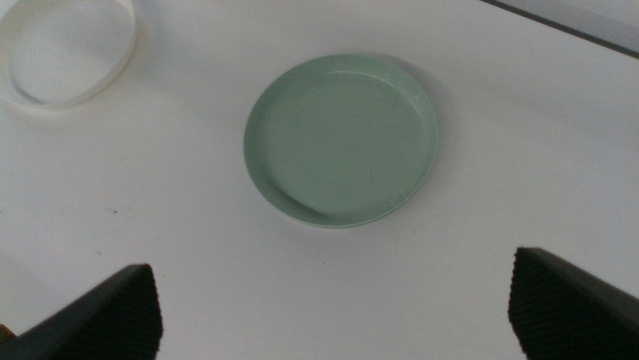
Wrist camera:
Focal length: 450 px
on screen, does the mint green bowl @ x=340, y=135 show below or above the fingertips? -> above
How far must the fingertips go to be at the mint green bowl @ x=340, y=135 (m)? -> 0.334
